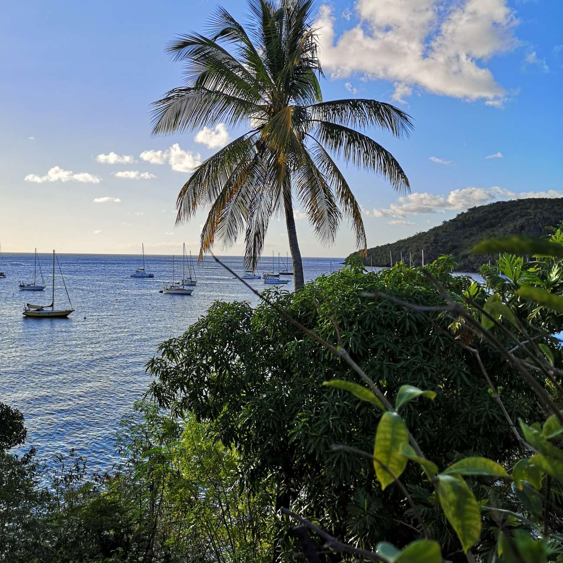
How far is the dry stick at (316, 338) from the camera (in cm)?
58.3
